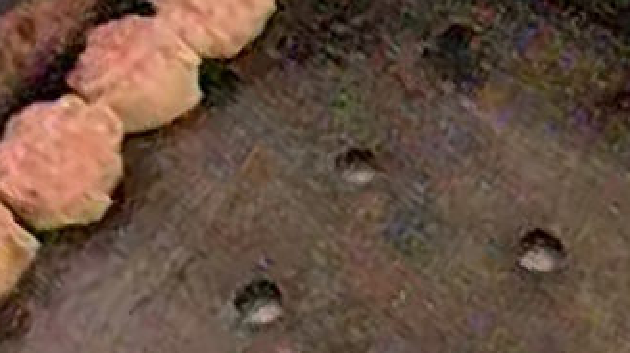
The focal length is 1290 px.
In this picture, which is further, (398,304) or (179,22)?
(179,22)

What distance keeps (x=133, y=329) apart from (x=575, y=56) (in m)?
0.185

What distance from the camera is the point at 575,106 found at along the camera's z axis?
0.458 metres

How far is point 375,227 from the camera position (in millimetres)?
445

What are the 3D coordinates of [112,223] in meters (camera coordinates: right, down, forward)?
(-0.069, 0.016, 0.437)

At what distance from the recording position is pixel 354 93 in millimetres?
476

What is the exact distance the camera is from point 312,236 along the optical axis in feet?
1.450

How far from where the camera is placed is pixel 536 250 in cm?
43.5

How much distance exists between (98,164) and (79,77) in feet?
0.122

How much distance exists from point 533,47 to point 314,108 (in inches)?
3.28

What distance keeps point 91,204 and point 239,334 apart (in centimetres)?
6.7

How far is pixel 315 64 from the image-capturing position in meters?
0.482

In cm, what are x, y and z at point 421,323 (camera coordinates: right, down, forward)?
(3.5, 4.8, 42.3)

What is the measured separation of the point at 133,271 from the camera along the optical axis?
0.428 m

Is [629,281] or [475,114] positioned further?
[475,114]

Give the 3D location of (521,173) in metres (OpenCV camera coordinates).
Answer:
(0.072, -0.001, 0.451)

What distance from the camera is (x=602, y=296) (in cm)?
42.1

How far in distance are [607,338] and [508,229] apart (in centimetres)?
5.1

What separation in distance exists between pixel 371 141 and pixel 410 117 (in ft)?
0.056

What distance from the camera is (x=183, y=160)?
45.6 centimetres
